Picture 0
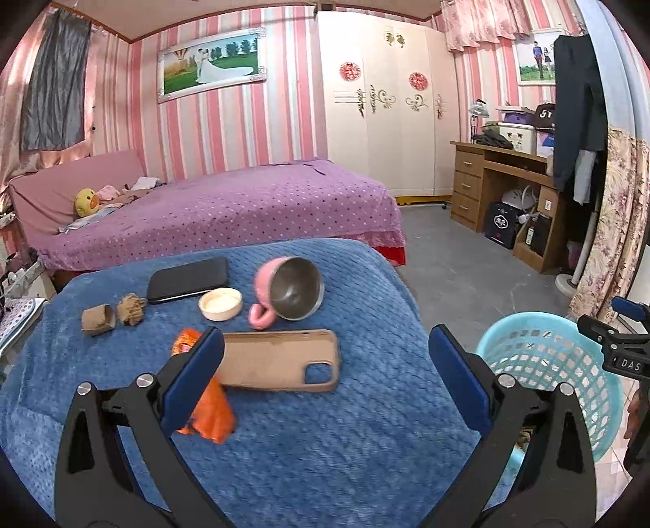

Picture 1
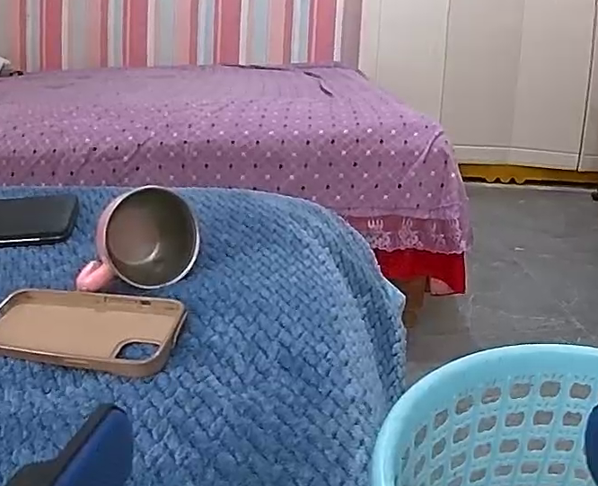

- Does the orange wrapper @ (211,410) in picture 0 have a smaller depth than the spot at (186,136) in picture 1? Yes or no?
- Yes.
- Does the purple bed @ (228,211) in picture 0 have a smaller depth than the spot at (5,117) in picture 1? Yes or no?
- Yes.
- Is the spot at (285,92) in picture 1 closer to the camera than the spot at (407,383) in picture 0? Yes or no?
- No.
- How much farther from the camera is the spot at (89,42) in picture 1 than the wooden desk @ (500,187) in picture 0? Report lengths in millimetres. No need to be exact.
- 1213 mm.
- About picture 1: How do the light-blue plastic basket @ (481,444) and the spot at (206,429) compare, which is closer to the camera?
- The spot at (206,429).
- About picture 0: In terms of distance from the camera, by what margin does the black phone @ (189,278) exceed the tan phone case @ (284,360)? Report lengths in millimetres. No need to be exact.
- ~129 mm.
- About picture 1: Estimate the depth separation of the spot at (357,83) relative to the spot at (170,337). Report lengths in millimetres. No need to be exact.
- ~1533 mm.
